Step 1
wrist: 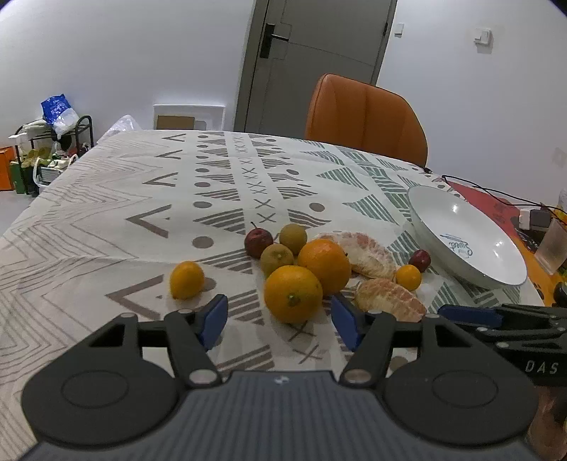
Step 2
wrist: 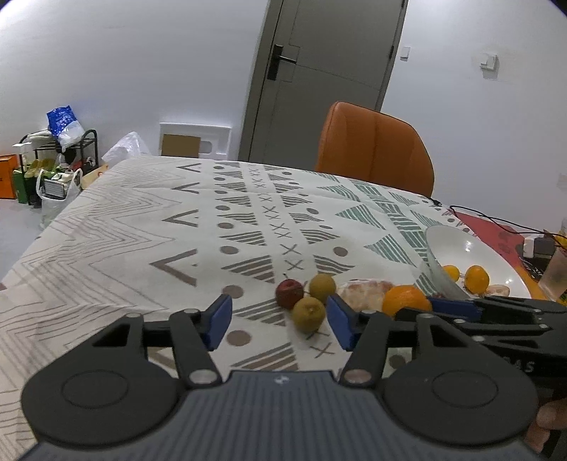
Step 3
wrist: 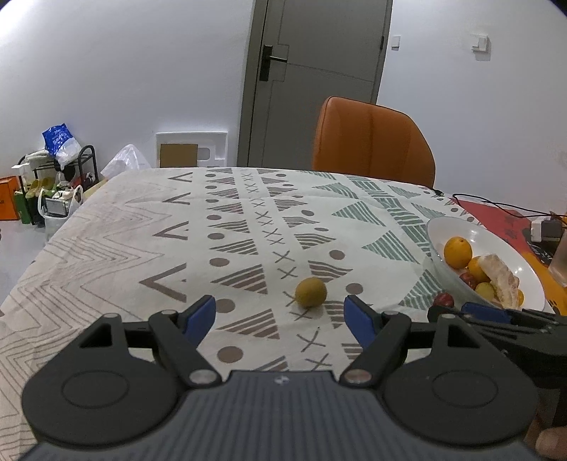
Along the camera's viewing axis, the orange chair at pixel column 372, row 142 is 790 millimeters out.
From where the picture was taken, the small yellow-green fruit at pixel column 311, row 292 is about 218 millimeters away.
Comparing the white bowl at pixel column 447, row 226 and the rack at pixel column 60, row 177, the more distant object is the rack.
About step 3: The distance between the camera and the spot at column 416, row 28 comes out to 1031 millimeters.
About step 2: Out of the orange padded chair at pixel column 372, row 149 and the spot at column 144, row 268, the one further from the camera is the orange padded chair at pixel column 372, row 149.
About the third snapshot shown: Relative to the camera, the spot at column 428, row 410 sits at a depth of 42 millimeters.
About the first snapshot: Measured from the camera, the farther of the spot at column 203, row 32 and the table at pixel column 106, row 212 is the spot at column 203, row 32.
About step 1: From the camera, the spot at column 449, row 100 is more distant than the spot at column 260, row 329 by 783 millimeters.
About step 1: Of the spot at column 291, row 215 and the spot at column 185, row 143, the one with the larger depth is the spot at column 185, row 143.
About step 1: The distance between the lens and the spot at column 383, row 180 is 413 millimeters.
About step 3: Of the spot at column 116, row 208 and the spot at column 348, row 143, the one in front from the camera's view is the spot at column 116, row 208.
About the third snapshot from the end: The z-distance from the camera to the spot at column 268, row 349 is 159 millimeters.
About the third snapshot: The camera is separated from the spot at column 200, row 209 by 339 millimeters.
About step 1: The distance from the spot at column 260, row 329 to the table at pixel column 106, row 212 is 192 millimeters.
